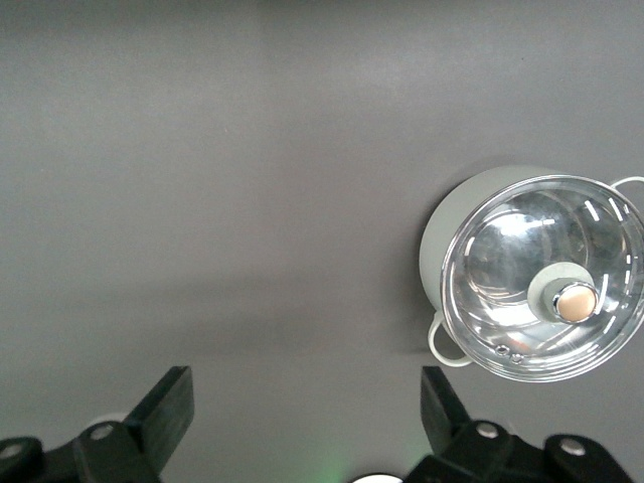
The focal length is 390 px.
Prompt: The pot at (537, 278) closer than 6.7 inches to the lens?
Response: No

Prompt: What's the range from the camera to the spot at (424, 249), in inches? Digits only.
Response: 20.6

Prompt: Which one's further back, the spot at (335, 425) or the spot at (494, 259)?
Response: spot at (335, 425)

Prompt: How far off is the spot at (15, 129) from whoever took this picture, in inches? Digits only.
Response: 21.2

Prompt: What's the z-distance of the spot at (232, 265) from the camera, in inches? Digits only.
Response: 22.7

Prompt: Report the point-to-point distance between the spot at (170, 246) and the spot at (232, 265). Measure in inches. Digits only.
Response: 3.8

Prompt: how far is the pot at (537, 278) from the spot at (494, 259) in real life
Measure in inches. Digits only.
Response: 4.7

Prompt: Compute the depth of the spot at (170, 246) in camera coordinates. Measure in inches. Digits only.
Response: 22.5

